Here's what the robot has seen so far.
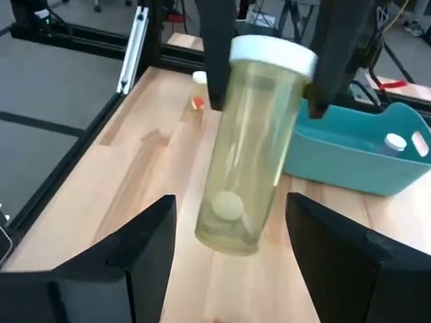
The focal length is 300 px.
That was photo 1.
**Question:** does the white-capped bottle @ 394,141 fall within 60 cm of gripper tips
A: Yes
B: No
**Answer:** A

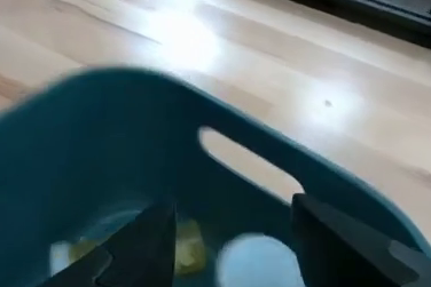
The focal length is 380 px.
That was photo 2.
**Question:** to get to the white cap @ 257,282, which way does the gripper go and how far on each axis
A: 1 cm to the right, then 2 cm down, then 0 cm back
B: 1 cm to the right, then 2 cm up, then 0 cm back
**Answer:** A

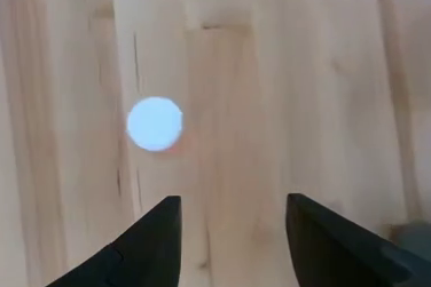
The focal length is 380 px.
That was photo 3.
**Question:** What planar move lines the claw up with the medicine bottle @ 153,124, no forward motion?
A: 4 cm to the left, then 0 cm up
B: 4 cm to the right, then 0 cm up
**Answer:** A

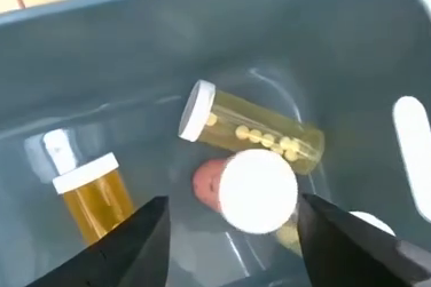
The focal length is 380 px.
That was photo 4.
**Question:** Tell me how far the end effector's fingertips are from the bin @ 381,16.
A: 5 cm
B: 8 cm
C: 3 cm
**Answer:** B

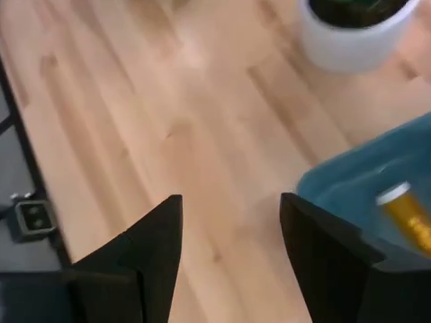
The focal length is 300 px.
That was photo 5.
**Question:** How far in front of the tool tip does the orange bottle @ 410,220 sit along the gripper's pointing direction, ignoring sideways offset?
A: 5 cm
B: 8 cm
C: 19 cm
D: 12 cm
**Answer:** D

